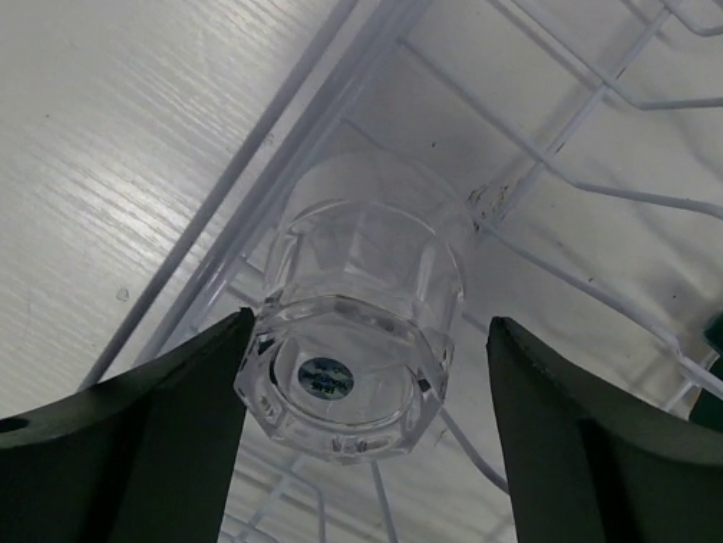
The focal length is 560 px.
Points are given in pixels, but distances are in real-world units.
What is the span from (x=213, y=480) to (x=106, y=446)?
0.047 metres

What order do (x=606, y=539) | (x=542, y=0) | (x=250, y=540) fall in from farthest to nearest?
(x=250, y=540)
(x=542, y=0)
(x=606, y=539)

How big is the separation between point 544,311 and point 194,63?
0.161 m

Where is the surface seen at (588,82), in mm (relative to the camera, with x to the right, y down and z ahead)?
(82, -68, 196)

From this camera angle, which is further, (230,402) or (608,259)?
(608,259)

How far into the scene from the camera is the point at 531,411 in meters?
0.106

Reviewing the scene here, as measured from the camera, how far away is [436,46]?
189 millimetres

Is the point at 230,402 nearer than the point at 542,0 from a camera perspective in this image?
Yes

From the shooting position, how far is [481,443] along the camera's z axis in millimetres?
249

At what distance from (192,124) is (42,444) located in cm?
14.8

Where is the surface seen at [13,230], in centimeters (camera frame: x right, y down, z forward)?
(-12.3, -1.5, 20.5)

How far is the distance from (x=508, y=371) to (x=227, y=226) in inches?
4.80

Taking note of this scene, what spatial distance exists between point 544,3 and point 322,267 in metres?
0.127

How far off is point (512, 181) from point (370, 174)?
5.6 centimetres

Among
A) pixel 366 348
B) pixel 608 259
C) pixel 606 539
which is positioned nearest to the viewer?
pixel 606 539

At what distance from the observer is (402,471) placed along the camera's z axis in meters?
0.252

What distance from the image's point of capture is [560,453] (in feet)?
0.286

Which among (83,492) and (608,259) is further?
(608,259)

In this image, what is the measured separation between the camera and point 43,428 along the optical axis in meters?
0.076

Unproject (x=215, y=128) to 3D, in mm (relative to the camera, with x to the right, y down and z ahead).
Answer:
(-50, -49, 195)

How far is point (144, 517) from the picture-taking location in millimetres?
88

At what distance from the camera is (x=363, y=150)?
7.88 inches

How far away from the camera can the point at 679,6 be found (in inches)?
7.35
